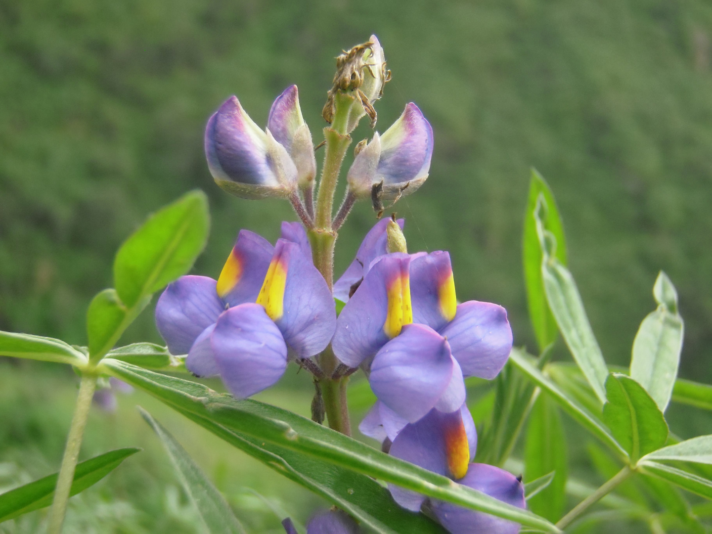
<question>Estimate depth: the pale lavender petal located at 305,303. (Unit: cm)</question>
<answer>~13.4 cm.</answer>
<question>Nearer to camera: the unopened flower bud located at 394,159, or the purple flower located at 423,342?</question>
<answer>The purple flower.</answer>
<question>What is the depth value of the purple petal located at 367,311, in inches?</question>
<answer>~5.3 in.</answer>
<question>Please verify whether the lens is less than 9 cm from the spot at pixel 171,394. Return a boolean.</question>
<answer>False</answer>
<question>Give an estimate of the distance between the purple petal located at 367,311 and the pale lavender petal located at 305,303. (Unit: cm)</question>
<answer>~1.0 cm.</answer>
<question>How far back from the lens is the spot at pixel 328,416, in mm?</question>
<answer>~144 mm.</answer>
